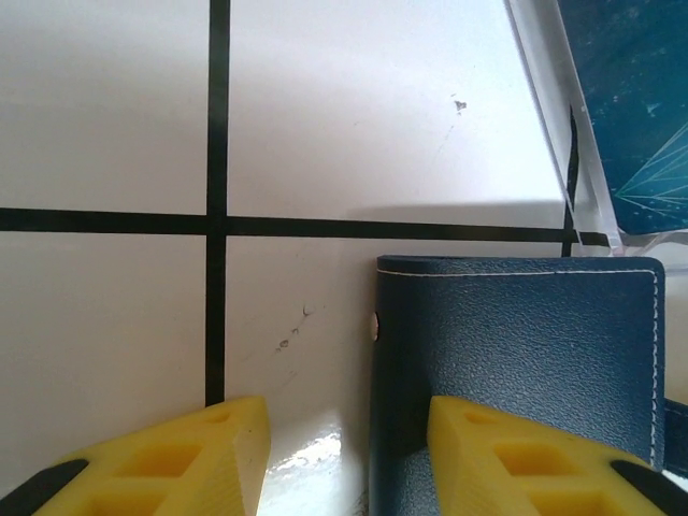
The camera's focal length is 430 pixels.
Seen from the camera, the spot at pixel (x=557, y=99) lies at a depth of 0.12 metres.
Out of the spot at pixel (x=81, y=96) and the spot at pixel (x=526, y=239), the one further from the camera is the spot at pixel (x=526, y=239).
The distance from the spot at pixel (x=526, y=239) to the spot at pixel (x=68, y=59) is 0.11 metres.
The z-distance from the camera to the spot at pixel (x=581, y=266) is 0.10 metres.
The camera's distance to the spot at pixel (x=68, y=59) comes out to 0.07 metres.
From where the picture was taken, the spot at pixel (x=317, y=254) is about 0.09 metres away.
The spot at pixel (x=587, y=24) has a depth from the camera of 0.10 metres.
